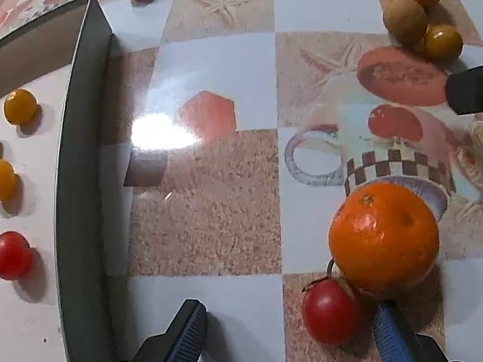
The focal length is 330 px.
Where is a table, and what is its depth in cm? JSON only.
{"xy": [233, 79], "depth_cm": 15.0}
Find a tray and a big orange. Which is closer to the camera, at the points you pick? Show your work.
Tray: at (83, 154), depth ≈ 12.2 cm
Big orange: at (384, 238), depth ≈ 9.7 cm
Depths: 9.7 < 12.2
Closer: big orange
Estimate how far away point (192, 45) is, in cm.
15.7
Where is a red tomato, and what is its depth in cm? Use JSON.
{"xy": [331, 313], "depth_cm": 10.6}
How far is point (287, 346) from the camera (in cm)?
11.9
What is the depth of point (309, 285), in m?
0.123
